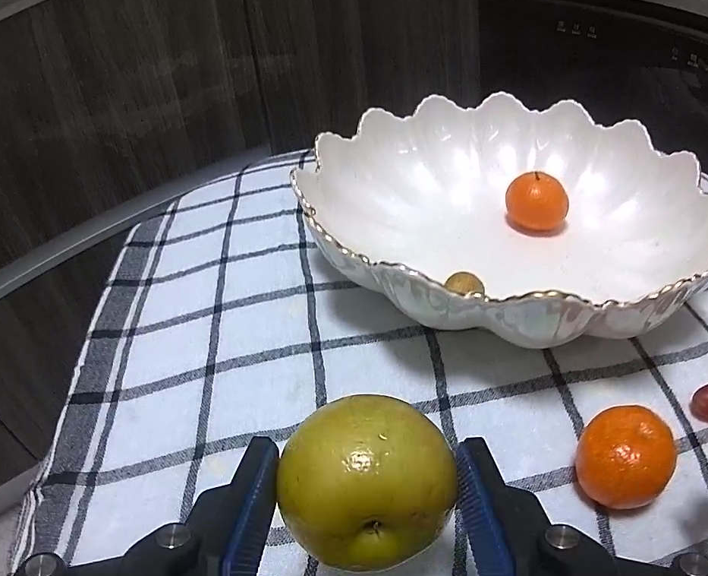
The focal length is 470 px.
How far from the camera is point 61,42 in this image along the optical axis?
428 mm

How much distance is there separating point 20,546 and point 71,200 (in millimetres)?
492

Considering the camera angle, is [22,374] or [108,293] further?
[22,374]

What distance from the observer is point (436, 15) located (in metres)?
0.706

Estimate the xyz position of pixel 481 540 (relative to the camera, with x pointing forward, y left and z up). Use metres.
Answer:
(0.085, -0.027, -0.053)

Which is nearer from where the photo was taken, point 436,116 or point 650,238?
point 650,238

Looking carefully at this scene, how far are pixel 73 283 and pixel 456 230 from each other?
536 mm

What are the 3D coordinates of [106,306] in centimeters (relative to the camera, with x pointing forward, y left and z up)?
(30.0, 17.7, -1.0)

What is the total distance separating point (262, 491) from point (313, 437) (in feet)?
0.060

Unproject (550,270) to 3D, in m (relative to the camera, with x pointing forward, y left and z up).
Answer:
(0.279, -0.125, 0.013)

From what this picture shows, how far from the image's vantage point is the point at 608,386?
21.2 centimetres

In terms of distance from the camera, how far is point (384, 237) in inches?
12.72

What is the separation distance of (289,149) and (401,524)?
666mm

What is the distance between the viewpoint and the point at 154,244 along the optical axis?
1.207ft

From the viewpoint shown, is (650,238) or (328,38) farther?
(328,38)

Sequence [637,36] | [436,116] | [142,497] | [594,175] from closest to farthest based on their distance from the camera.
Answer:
[142,497] → [594,175] → [436,116] → [637,36]

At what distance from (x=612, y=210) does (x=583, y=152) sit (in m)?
0.061

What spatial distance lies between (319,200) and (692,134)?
53.9cm

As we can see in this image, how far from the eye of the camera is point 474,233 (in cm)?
32.3

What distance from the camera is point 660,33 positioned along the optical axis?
0.451m

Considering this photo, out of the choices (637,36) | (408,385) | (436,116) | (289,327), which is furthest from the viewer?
(637,36)

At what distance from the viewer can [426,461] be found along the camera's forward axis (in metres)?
0.103

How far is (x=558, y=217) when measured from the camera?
0.301 meters
